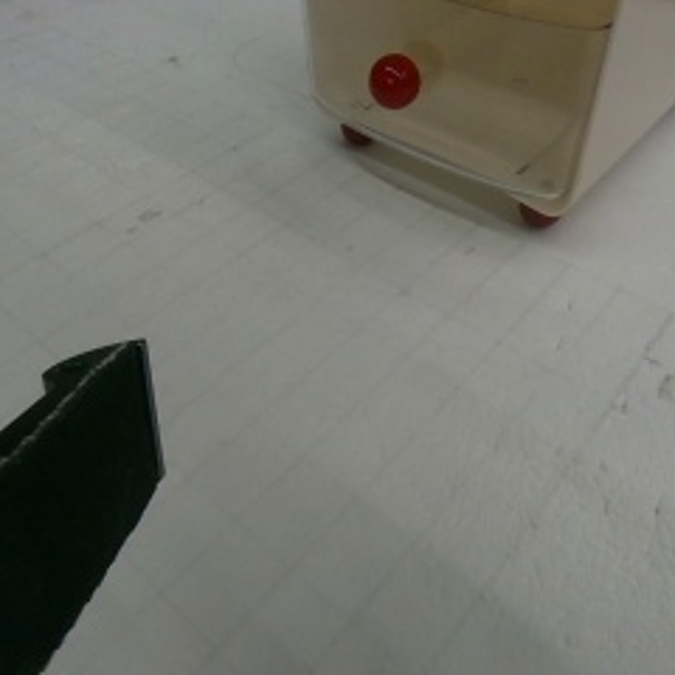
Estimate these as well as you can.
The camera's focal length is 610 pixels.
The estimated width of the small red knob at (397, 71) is 1.6 cm.
